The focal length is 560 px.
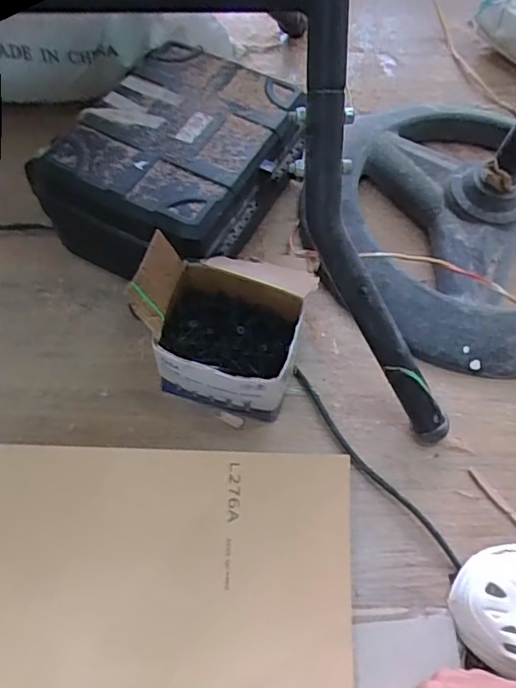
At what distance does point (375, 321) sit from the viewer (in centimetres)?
51.4

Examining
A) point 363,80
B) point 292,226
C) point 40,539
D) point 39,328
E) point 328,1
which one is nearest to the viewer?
point 328,1

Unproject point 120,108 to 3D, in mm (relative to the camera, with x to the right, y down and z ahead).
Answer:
(-142, -244, 579)

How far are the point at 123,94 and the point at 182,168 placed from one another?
12.2cm

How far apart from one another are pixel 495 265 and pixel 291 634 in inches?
17.35

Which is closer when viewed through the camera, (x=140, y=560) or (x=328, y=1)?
(x=328, y=1)

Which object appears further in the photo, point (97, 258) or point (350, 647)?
point (97, 258)

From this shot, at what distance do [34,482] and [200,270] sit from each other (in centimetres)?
23.5

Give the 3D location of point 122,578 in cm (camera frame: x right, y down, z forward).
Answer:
(-11.0, 19.0, 45.7)

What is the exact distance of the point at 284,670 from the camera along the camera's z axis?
17.69 inches

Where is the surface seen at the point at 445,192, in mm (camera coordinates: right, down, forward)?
(221, -178, 662)

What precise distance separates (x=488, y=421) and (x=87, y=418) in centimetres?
41.4

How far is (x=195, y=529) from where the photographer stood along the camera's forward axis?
0.474 meters

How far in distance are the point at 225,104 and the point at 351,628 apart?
0.523 metres

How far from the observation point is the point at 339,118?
0.450 m

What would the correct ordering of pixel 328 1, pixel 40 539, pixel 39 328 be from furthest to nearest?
pixel 39 328, pixel 40 539, pixel 328 1

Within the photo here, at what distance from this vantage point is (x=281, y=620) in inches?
18.20

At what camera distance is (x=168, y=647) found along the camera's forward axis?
0.446 metres

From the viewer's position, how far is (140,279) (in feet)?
1.525

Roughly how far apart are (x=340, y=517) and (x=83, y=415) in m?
0.270

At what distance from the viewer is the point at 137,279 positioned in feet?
1.522

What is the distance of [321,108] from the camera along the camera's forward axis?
439mm
